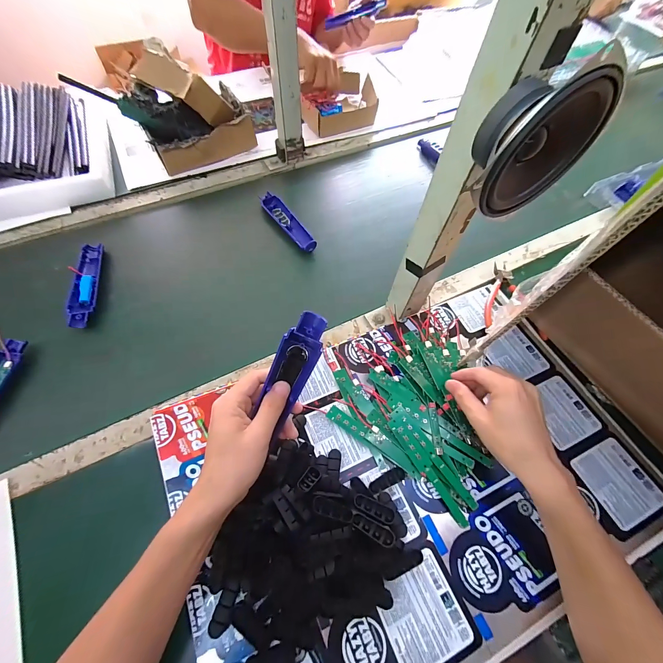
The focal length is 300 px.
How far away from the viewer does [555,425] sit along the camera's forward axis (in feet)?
1.33

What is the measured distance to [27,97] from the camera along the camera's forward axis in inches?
26.23

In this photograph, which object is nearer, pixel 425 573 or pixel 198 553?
pixel 198 553

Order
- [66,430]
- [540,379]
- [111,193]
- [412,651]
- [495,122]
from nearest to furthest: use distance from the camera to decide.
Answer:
[495,122]
[412,651]
[540,379]
[66,430]
[111,193]

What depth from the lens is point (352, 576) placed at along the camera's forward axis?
1.007 ft

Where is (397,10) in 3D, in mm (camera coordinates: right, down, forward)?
(443, -2154, 2036)

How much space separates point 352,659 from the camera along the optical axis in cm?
29.2

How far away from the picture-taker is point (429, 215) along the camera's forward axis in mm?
325

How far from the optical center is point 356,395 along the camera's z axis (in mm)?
408

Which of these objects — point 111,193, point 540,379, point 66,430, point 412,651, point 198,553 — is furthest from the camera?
point 111,193

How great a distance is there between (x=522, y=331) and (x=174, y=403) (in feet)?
1.72

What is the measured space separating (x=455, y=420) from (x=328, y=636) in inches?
10.35

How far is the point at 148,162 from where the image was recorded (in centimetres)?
69.4

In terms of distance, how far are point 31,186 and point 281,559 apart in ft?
2.43

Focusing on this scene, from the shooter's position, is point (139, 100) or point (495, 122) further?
point (139, 100)

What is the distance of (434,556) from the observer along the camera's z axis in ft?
1.09

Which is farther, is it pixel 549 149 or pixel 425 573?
pixel 425 573

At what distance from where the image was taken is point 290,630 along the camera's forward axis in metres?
0.30

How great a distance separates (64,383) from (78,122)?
580mm

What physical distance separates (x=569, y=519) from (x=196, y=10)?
3.566ft

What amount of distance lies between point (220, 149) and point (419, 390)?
24.19 inches

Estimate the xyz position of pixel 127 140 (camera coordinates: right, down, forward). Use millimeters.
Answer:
(-475, -445, 705)

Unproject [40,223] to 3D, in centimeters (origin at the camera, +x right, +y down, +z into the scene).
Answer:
(-54.6, -20.3, 56.8)
